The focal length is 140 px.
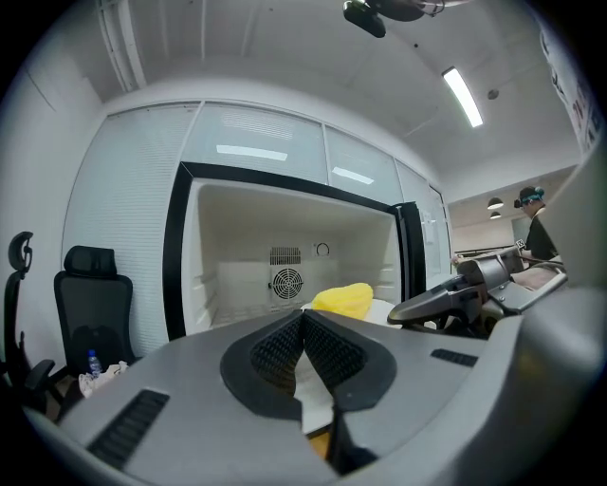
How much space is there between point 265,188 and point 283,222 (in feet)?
0.414

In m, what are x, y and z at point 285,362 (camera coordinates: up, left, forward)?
(-0.081, 0.012, 0.079)

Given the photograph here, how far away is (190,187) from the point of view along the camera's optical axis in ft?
0.401

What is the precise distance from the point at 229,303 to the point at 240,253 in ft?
0.387

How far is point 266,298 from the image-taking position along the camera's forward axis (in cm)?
33.2

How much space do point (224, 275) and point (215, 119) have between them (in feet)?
3.897

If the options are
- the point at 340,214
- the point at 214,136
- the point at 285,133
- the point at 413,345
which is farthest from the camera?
the point at 285,133

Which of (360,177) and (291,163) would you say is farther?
(360,177)

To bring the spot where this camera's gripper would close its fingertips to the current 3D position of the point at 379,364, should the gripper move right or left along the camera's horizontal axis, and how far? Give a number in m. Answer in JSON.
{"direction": "right", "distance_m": 0.023}

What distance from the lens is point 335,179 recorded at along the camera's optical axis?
1065 millimetres

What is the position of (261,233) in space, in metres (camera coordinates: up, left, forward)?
(0.018, 0.105, 0.348)

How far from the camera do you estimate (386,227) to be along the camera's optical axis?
292 millimetres

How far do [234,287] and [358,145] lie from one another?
1646 mm

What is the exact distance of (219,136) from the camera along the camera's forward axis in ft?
2.514

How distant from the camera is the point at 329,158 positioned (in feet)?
3.558

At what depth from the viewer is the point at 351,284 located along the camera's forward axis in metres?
0.383

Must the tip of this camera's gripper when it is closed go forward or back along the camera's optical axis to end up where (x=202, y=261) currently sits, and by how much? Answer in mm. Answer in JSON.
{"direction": "forward", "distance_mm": 48}

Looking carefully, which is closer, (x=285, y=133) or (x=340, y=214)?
(x=340, y=214)

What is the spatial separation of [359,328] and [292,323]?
0.145 ft

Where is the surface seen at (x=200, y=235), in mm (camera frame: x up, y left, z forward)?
(6, 122, 149)

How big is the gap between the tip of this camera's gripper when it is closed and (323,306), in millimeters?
70

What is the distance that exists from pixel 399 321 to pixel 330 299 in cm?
8.9

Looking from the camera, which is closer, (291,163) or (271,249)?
(271,249)

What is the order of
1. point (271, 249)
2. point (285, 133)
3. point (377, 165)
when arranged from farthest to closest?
point (377, 165) → point (285, 133) → point (271, 249)

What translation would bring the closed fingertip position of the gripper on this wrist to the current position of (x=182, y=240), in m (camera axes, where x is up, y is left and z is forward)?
(0.054, 0.126, 0.006)

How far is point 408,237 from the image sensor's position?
26.4cm

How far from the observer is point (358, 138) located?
1.300 m
